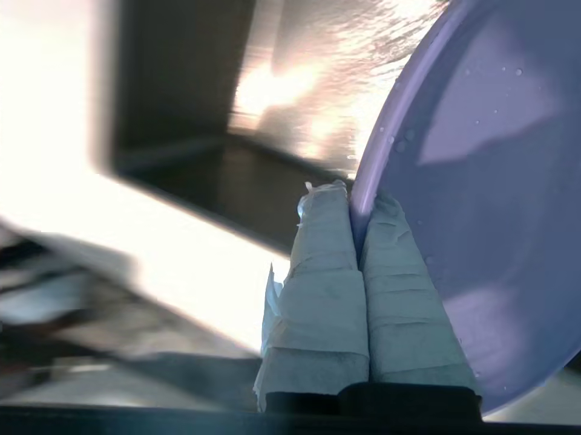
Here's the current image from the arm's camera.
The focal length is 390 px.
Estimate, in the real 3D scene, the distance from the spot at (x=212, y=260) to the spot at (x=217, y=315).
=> 4.6 cm
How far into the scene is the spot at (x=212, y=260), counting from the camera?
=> 33.5 cm
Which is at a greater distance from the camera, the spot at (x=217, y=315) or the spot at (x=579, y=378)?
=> the spot at (x=217, y=315)
